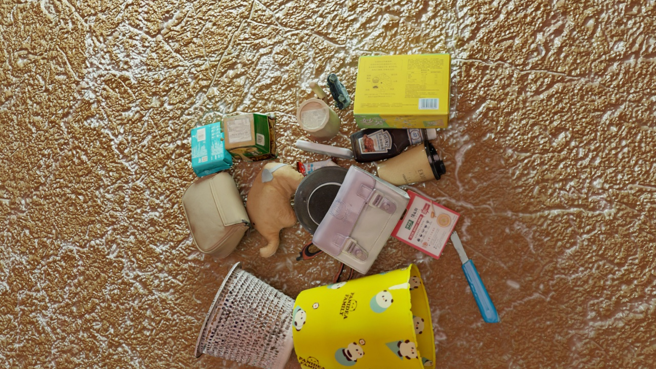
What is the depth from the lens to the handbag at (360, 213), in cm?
102.4
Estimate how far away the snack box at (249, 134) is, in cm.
114.5
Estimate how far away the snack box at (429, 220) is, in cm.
106.1
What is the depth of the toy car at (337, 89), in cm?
113.6
